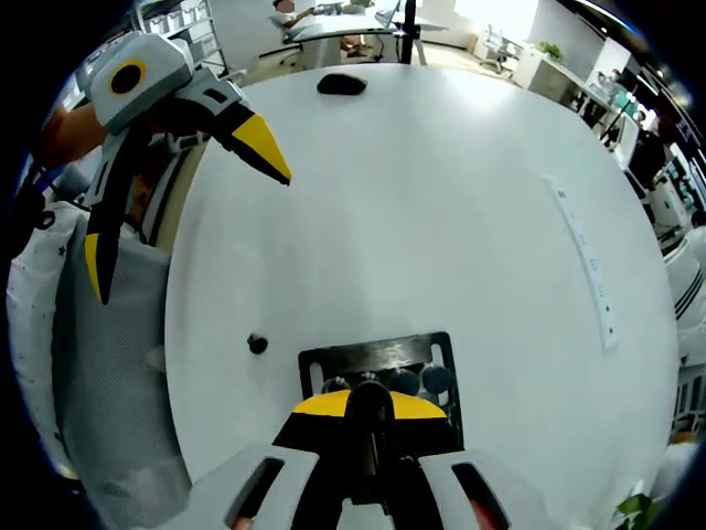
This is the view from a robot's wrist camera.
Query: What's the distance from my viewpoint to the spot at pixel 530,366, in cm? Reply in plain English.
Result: 19.3 cm, roughly.
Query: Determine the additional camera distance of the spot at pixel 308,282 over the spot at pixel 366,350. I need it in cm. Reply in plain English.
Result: By about 6.0 cm.
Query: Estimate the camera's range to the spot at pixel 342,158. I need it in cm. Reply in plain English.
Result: Maybe 27.3 cm.
